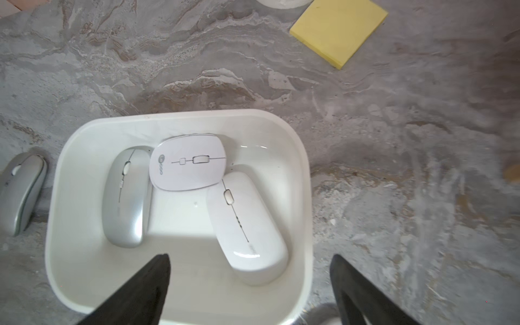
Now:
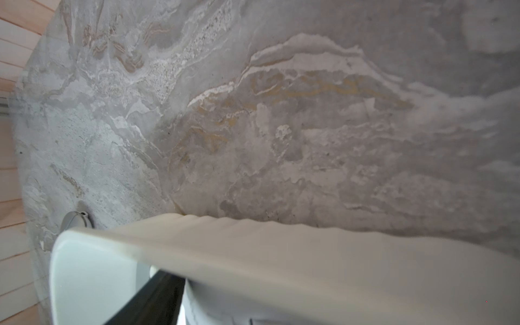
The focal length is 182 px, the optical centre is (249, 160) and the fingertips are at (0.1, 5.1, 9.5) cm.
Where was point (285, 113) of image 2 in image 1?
[213, 97]
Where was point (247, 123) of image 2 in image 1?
[196, 99]
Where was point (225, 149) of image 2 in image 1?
[182, 110]
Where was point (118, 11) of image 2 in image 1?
[122, 24]
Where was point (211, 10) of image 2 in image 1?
[186, 46]
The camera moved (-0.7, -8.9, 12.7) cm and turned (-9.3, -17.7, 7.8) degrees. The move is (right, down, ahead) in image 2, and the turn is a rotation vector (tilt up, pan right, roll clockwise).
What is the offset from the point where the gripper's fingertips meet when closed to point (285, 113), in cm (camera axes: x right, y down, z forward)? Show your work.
Match in image 1: (213, 97)
Lens distortion: small, but non-square pixels can throw off triangulation
Estimated depth ≈ 10.5 cm
Right of the camera ≈ 2.0 cm
Down from the camera ≈ -2.5 cm
Offset = (right, down, depth) - fingertips = (2.0, -2.5, 10.5) - (0.1, 5.1, 9.5) = (1.9, -7.6, 1.0) cm
Between the fingers? no
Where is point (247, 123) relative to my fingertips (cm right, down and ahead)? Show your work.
Match in image 1: (196, 99)
Lens distortion: small, but non-square pixels can throw off triangulation
Estimated depth ≈ 11.7 cm
Right of the camera ≈ -0.2 cm
Down from the camera ≈ -2.2 cm
Offset = (right, down, depth) - fingertips = (-0.2, -2.2, 11.7) - (0.1, 5.1, 9.5) = (-0.3, -7.3, 2.2) cm
Between the fingers? no
